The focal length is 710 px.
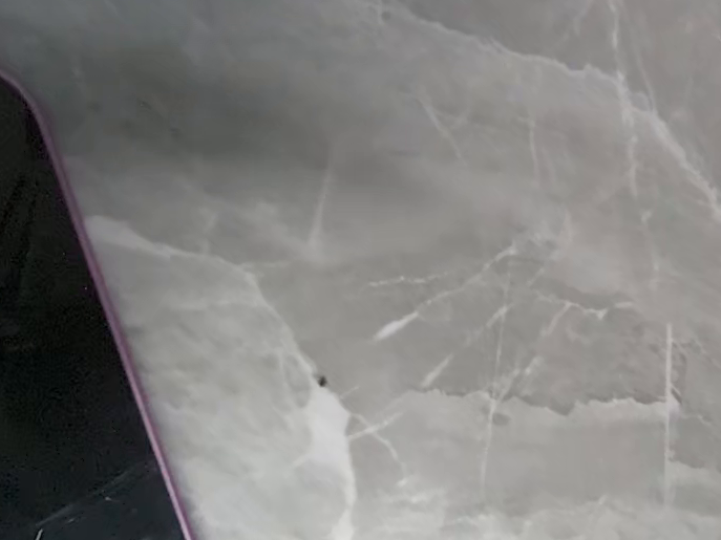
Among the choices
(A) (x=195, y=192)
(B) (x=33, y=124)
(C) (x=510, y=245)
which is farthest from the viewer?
(C) (x=510, y=245)

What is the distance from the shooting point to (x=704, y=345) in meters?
0.20

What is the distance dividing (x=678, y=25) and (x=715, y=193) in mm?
45

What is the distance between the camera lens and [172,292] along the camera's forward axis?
147 mm

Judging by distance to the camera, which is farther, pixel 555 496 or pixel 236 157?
pixel 555 496

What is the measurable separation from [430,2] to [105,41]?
2.65 inches

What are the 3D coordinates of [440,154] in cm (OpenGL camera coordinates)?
(1.9, 2.5, -16.1)

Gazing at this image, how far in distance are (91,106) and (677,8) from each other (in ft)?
0.47

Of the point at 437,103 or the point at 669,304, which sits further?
the point at 669,304

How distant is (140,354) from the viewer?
0.15 metres

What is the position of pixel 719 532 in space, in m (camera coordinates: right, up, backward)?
(0.113, -0.078, -0.208)

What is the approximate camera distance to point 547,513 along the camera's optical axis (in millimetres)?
185

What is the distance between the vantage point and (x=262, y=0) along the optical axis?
0.14m

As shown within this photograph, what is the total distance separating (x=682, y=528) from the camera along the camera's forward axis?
0.20 meters

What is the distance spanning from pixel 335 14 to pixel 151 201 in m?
0.05

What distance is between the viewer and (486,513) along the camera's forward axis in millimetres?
179

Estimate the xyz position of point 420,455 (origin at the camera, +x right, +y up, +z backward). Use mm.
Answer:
(15, -43, -170)

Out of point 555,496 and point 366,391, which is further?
point 555,496

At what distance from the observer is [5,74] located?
5.20 inches

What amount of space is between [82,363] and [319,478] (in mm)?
57

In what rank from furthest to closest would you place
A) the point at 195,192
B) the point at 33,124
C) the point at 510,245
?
1. the point at 510,245
2. the point at 195,192
3. the point at 33,124

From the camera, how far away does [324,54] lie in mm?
150

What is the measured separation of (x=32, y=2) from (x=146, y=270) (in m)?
0.05
